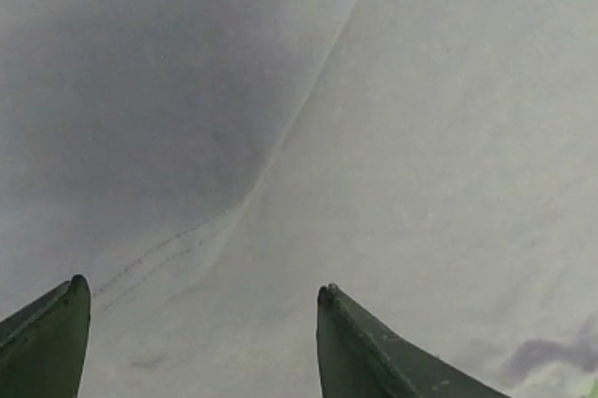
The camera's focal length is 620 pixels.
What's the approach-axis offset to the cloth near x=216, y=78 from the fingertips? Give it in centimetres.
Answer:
approximately 7.6cm
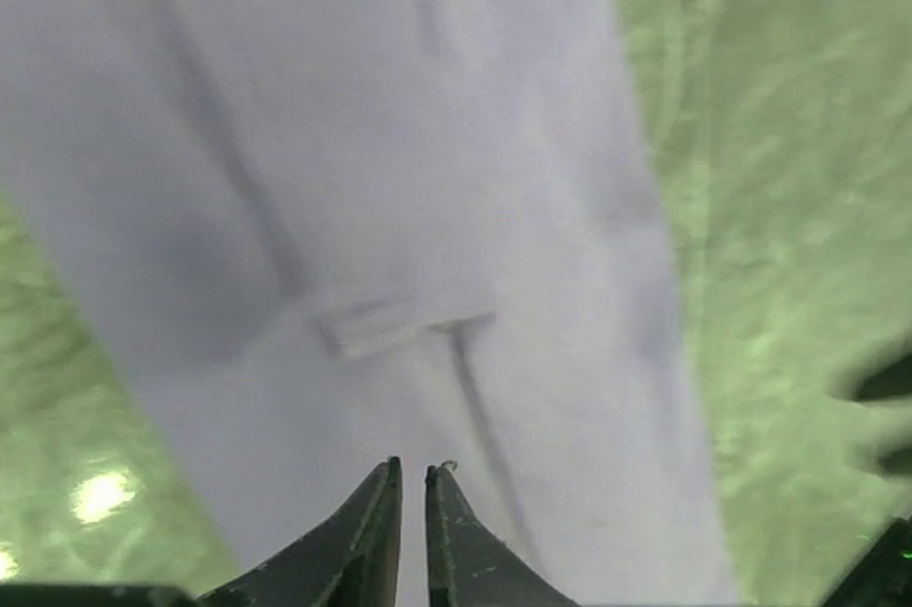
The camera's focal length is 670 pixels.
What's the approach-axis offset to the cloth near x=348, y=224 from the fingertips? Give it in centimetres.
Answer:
approximately 10.9cm
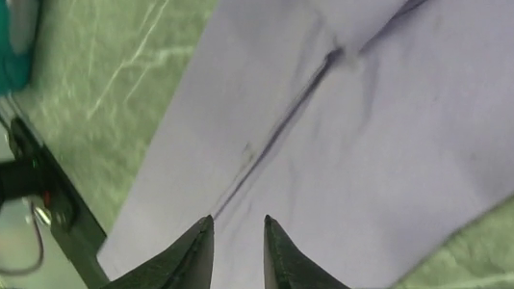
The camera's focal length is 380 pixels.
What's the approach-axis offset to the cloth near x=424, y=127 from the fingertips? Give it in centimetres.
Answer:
approximately 8.0cm
